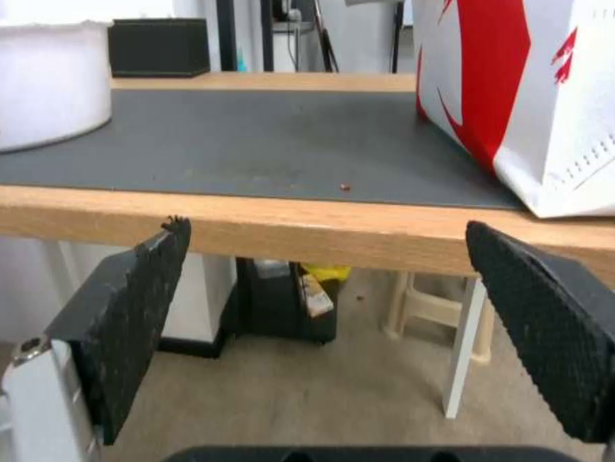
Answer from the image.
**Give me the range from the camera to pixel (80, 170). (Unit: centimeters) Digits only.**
32.6

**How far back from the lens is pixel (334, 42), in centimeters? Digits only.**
287.4

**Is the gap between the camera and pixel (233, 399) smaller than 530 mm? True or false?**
false

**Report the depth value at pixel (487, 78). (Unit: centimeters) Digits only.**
24.6

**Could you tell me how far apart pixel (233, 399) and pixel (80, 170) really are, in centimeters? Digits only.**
89.3

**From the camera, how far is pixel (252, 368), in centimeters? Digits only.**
118.1

